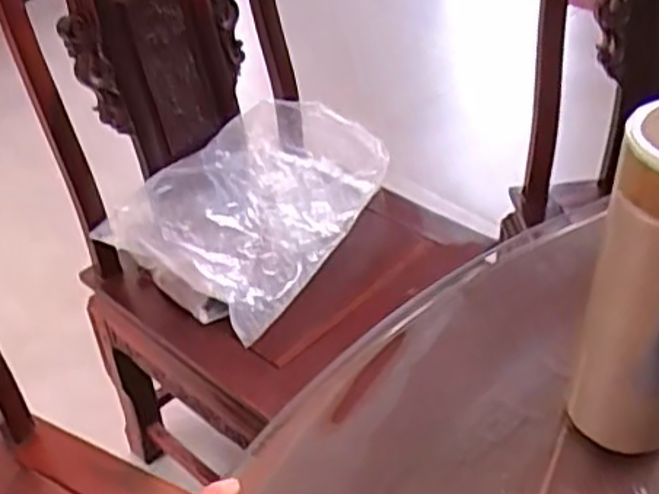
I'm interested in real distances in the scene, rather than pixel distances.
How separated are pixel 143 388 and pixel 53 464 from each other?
36.5 centimetres

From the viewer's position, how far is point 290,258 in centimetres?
113.0

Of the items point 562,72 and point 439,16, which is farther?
point 439,16

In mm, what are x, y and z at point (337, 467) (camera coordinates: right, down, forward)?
(5, 143, 536)

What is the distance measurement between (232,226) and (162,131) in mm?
207

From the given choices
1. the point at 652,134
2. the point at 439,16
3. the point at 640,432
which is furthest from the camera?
the point at 439,16

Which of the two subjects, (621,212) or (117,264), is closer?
(621,212)

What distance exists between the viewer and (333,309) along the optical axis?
111.5 centimetres

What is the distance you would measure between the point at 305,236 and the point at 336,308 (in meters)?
0.113

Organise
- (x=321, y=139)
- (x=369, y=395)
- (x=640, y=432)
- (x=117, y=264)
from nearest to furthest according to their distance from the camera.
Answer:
1. (x=640, y=432)
2. (x=369, y=395)
3. (x=117, y=264)
4. (x=321, y=139)

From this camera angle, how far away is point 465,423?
0.566 meters

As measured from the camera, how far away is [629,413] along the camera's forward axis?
516 mm

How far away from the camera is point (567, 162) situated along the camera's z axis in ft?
4.421

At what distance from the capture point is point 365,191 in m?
1.270

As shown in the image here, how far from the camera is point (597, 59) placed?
1.269m

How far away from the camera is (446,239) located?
1.242m

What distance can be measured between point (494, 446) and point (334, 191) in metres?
0.737

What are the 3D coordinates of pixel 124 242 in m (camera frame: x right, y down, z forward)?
(-0.281, -0.006, 1.112)

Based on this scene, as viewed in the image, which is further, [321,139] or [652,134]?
[321,139]

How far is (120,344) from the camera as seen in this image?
1.264 metres

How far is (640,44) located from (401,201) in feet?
1.392

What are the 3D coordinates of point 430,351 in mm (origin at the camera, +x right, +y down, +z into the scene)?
(74, 78, 616)

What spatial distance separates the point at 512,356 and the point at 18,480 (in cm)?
64.1
